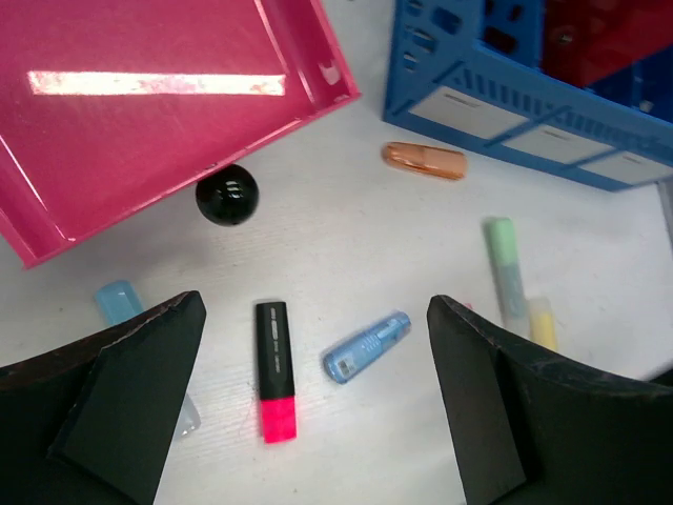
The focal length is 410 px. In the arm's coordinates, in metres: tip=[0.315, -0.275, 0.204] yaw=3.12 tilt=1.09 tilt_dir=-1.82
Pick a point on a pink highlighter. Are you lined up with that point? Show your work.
Pink highlighter: at (274, 357)
Where the gripper would land if lowered straight down: (228, 312)
Offset right in the picture ≈ 0.034 m
Offset up in the picture ≈ -0.033 m
Picture right, in the arm's axes = (cos(yaw), sin(yaw)) = (cos(3.12), sin(3.12)) = (-1.000, 0.022)
Picture up, in the arm's axes = (-sin(yaw), cos(yaw)) = (-0.022, -1.000)
Move = offset right * picture right + offset up * picture up = 0.034 * (-1.000, 0.022) + (-0.033) * (-0.022, -1.000) = (-0.033, 0.034) m
New position = tip + move = (0.315, -0.275) + (-0.033, 0.034) = (0.282, -0.241) m
Distance to move = sqrt((-0.033)^2 + 0.034^2) = 0.047 m
Lined up (within 0.02 m)? 0.047 >= 0.02, so no
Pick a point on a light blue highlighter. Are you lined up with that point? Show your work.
Light blue highlighter: at (118, 300)
Where the gripper would land if lowered straight down: (228, 312)
Offset right in the picture ≈ -0.076 m
Offset up in the picture ≈ 0.006 m
Picture right, in the arm's axes = (cos(yaw), sin(yaw)) = (cos(3.12), sin(3.12)) = (-1.000, 0.022)
Picture up, in the arm's axes = (-sin(yaw), cos(yaw)) = (-0.022, -1.000)
Move = offset right * picture right + offset up * picture up = -0.076 * (-1.000, 0.022) + 0.006 * (-0.022, -1.000) = (0.076, -0.008) m
New position = tip + move = (0.315, -0.275) + (0.076, -0.008) = (0.391, -0.283) m
Distance to move = sqrt(0.076^2 + (-0.008)^2) = 0.076 m
Lined up (within 0.02 m)? 0.076 >= 0.02, so no
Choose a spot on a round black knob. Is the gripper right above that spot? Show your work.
Round black knob: at (227, 195)
Where the gripper would land if lowered straight down: (228, 312)
Offset right in the picture ≈ -0.025 m
Offset up in the picture ≈ 0.052 m
Picture right, in the arm's axes = (cos(yaw), sin(yaw)) = (cos(3.12), sin(3.12)) = (-1.000, 0.022)
Picture up, in the arm's axes = (-sin(yaw), cos(yaw)) = (-0.022, -1.000)
Move = offset right * picture right + offset up * picture up = -0.025 * (-1.000, 0.022) + 0.052 * (-0.022, -1.000) = (0.024, -0.053) m
New position = tip + move = (0.315, -0.275) + (0.024, -0.053) = (0.339, -0.328) m
Distance to move = sqrt(0.024^2 + (-0.053)^2) = 0.058 m
Lined up (within 0.02 m)? 0.058 >= 0.02, so no
